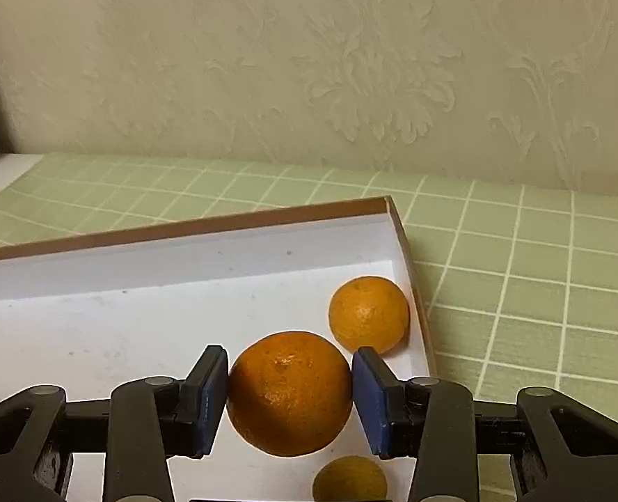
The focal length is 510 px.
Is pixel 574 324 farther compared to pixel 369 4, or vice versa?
pixel 369 4

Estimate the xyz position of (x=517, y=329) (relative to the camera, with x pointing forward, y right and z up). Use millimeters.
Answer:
(257, 109, -42)

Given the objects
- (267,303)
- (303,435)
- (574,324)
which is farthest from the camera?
(267,303)

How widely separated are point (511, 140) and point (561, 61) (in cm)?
7.6

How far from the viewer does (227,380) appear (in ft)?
0.429

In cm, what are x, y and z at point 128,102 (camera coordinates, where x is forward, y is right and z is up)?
(51.1, -19.0, 15.5)

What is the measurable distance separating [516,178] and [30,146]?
23.56 inches

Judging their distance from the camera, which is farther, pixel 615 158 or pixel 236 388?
pixel 615 158

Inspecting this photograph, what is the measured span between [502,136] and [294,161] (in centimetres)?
18.8

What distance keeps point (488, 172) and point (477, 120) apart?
4.5 cm

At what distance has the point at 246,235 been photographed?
1.018 ft

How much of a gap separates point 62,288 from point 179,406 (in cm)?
27.6

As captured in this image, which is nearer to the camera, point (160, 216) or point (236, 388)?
point (236, 388)

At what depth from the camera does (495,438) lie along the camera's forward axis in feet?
0.287

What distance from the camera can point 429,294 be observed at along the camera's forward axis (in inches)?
11.45

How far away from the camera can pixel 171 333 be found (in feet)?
0.957

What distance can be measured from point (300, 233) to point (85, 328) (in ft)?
0.486

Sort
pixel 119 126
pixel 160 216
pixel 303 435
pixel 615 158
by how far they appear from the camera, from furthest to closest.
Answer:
1. pixel 119 126
2. pixel 160 216
3. pixel 615 158
4. pixel 303 435

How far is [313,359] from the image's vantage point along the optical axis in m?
0.131

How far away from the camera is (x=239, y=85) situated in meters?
0.446

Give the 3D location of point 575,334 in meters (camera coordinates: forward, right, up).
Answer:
(0.246, 0.140, -0.045)

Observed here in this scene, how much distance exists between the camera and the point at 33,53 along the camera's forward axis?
0.530m

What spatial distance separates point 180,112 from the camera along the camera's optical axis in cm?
49.0
